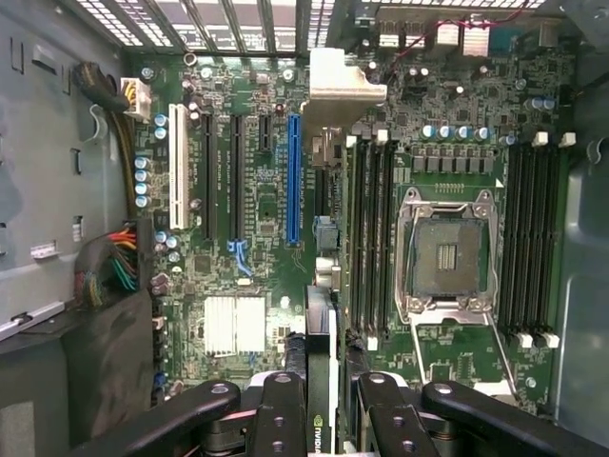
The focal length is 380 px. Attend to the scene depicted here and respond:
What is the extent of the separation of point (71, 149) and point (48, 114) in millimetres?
25

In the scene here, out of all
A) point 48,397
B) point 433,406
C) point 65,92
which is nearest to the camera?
point 433,406

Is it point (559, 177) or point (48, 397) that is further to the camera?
point (559, 177)

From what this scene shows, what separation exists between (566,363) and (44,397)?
33.3cm

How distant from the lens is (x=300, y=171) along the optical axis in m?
0.271

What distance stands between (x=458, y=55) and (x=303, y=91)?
108 millimetres

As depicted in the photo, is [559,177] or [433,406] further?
[559,177]

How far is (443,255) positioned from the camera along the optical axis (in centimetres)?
28.0

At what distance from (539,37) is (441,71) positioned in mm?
63

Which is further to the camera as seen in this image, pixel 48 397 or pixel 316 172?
pixel 316 172

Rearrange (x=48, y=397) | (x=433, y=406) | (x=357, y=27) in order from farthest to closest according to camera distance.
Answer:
1. (x=357, y=27)
2. (x=48, y=397)
3. (x=433, y=406)

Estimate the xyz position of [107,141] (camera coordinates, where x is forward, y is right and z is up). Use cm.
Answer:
(24.5, -13.0, 6.0)

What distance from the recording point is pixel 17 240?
0.549ft

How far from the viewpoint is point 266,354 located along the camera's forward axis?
0.931 ft

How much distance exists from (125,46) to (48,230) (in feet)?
0.452

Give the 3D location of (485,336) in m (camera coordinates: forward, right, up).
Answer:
(0.288, 0.141, -0.080)

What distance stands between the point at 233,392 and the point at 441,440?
5.4cm

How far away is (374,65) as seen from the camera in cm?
25.7

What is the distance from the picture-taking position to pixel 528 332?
0.274 metres

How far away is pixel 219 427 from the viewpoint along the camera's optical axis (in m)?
0.091

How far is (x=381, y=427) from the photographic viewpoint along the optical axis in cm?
8.0

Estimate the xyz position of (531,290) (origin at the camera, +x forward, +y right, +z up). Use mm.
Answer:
(281, 172, -44)

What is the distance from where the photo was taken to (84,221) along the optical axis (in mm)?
220
